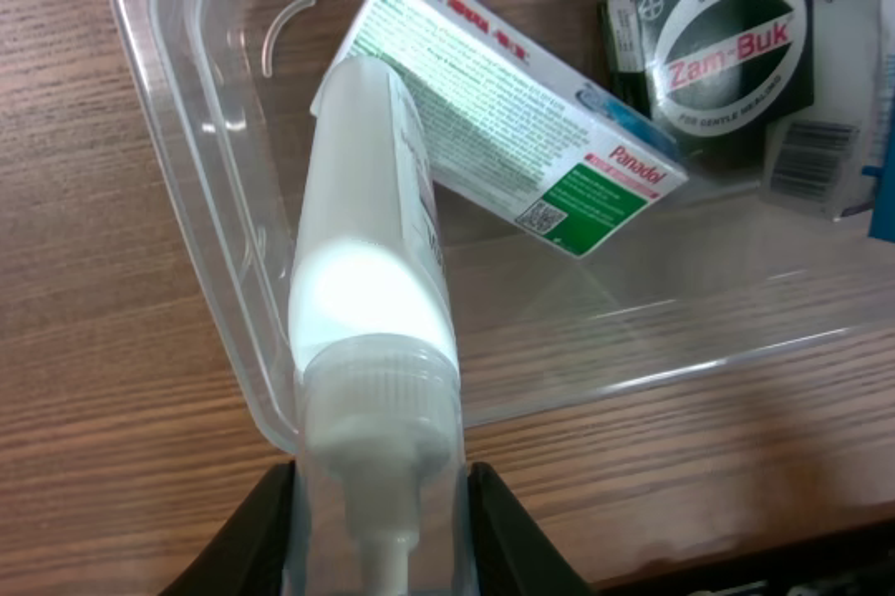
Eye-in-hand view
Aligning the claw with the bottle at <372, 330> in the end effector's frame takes 0.001 metres to the left and 0.032 metres up.
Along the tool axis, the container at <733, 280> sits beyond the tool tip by 0.175 metres.
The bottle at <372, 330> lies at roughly 0.083 metres from the camera.
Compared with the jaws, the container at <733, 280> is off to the right.
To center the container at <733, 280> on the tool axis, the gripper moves 0.175 metres to the right and 0.037 metres down.
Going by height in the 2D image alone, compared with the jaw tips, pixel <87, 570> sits lower.
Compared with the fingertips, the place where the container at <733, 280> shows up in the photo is higher.
